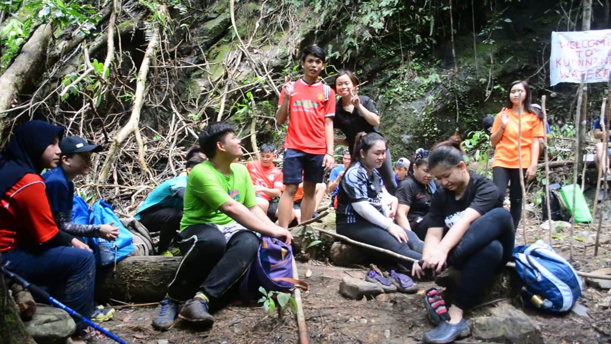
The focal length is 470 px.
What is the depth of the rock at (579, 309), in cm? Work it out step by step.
Endpoints: (573, 307), (590, 318)
True size ≈ 14.4 cm
Size in pixels = √((590 − 573)² + (318 − 307)²) = 20 px
Distance = focal length × true size / size in pixels = 470 × 14.4 / 20 = 338.4 cm
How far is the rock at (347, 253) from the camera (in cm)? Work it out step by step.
Endpoints: (329, 249), (364, 260)
True size ≈ 35.4 cm
Size in pixels = √((364 − 329)² + (260 − 249)²) = 37 px
Distance = focal length × true size / size in pixels = 470 × 35.4 / 37 = 449.7 cm
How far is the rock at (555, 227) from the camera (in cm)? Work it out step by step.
Endpoints: (539, 226), (570, 227)
True size ≈ 36.5 cm
Size in pixels = √((570 − 539)² + (227 − 226)²) = 31 px
Distance = focal length × true size / size in pixels = 470 × 36.5 / 31 = 553.4 cm
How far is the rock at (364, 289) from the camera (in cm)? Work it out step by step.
Endpoints: (339, 282), (384, 292)
True size ≈ 35.5 cm
Size in pixels = √((384 − 339)² + (292 − 282)²) = 46 px
Distance = focal length × true size / size in pixels = 470 × 35.5 / 46 = 362.7 cm
